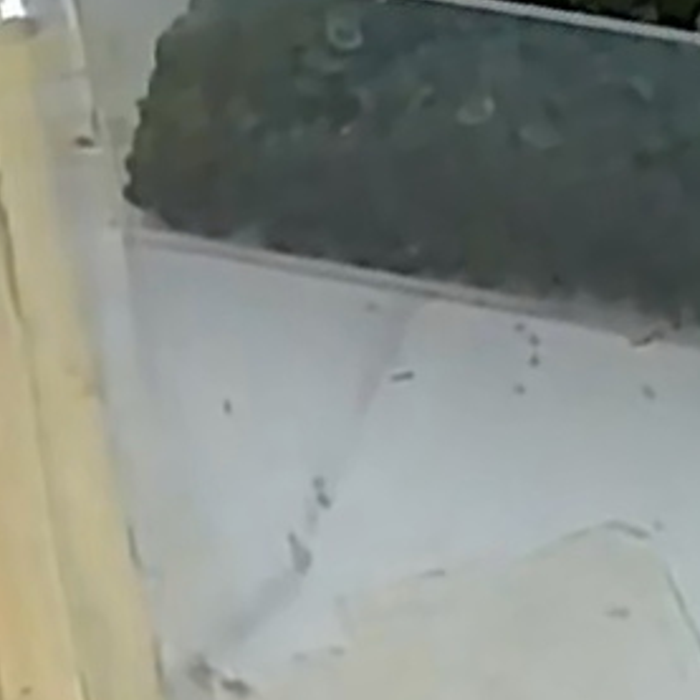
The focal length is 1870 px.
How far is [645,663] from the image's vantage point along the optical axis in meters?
0.304

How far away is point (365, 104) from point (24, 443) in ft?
0.276

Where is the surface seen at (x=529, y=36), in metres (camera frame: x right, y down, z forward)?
(0.032, -0.057, 0.337)

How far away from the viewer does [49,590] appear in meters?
0.311

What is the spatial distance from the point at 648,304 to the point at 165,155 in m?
0.095

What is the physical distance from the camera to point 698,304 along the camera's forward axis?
346mm

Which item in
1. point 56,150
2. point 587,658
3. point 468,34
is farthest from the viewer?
point 56,150

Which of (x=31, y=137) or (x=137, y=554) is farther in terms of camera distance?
(x=31, y=137)

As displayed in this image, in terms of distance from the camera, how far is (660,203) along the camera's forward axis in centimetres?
32.6

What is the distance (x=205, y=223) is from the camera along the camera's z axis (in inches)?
14.32

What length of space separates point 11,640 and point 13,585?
12 mm

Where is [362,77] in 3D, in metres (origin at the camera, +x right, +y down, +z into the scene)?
(0.002, -0.050, 0.345)

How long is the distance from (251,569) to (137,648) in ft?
0.079

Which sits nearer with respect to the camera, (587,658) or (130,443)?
(587,658)

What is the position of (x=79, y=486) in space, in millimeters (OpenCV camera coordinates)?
(-46, 23, 328)

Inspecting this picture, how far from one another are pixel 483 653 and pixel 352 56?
4.42 inches

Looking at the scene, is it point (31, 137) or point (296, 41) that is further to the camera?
point (31, 137)

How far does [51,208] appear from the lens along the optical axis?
373 mm

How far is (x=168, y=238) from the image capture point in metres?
0.367

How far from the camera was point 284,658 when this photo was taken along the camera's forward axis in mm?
308

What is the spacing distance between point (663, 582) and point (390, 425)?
5.7 centimetres

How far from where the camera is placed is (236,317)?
1.172 ft

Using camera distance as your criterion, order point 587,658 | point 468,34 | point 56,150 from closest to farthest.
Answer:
point 587,658 → point 468,34 → point 56,150
